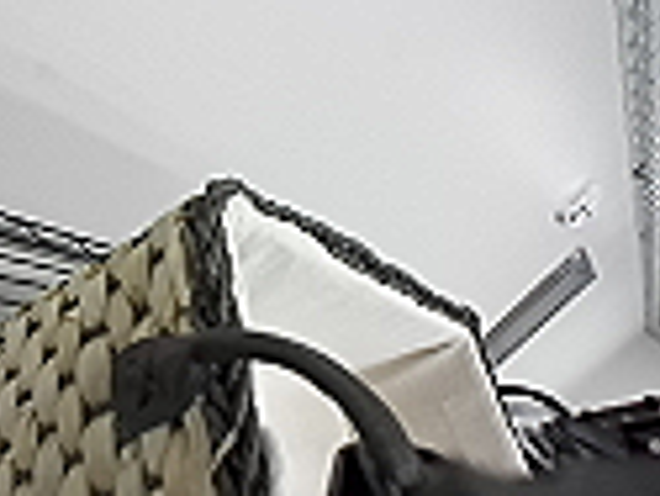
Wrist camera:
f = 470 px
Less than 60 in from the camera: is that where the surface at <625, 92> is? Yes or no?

yes

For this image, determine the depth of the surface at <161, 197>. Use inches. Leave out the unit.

24.3

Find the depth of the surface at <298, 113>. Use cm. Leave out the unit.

65.1

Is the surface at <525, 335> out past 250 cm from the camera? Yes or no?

no

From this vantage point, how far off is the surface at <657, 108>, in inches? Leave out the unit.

45.4

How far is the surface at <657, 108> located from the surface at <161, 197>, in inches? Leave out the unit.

44.8

